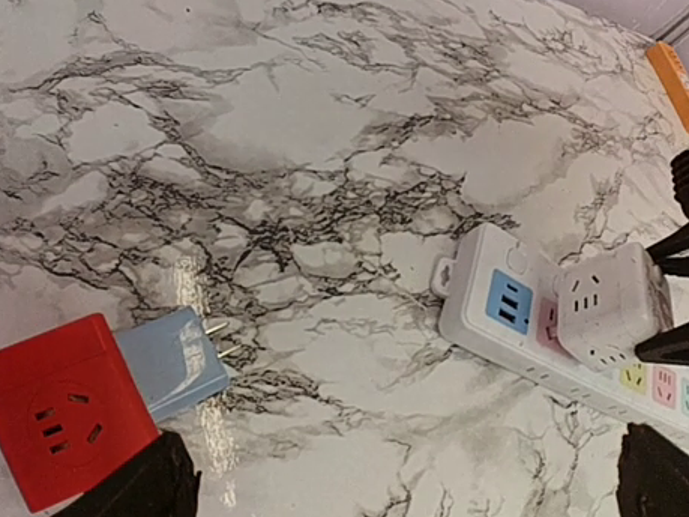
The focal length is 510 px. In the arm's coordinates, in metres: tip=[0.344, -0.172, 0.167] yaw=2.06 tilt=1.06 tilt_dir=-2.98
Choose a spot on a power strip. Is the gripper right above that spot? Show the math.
Power strip: pixel (500, 311)
Going straight down, the gripper lands at: (241, 465)
Offset right in the image ≈ 0.138 m
Offset up in the image ≈ 0.094 m
Image right, in the arm's axes = (cos(yaw), sin(yaw)) = (cos(2.06), sin(2.06)) = (-0.470, 0.883)
Image up, in the arm's axes = (-sin(yaw), cos(yaw)) = (-0.883, -0.470)
Move = offset right × image right + offset up × image up = 0.138 × (-0.470, 0.883) + 0.094 × (-0.883, -0.470) = (-0.148, 0.078) m
Target = tip + move = (0.344, -0.172) + (-0.148, 0.078) = (0.196, -0.094) m
Length of the move = √((-0.148)² + 0.078²) = 0.167 m
Lined up (within 0.02 m)? 0.167 ≥ 0.02, so no
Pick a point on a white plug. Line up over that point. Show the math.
White plug: pixel (613, 295)
Going straight down, the gripper lands at: (241, 465)
Offset right in the image ≈ 0.173 m
Offset up in the image ≈ 0.089 m
Image right, in the arm's axes = (cos(yaw), sin(yaw)) = (cos(2.06), sin(2.06)) = (-0.470, 0.883)
Image up, in the arm's axes = (-sin(yaw), cos(yaw)) = (-0.883, -0.470)
Move = offset right × image right + offset up × image up = 0.173 × (-0.470, 0.883) + 0.089 × (-0.883, -0.470) = (-0.160, 0.111) m
Target = tip + move = (0.344, -0.172) + (-0.160, 0.111) = (0.184, -0.061) m
Length of the move = √((-0.160)² + 0.111²) = 0.195 m
Lined up to begin with (within 0.02 m)? 0.195 ≥ 0.02, so no
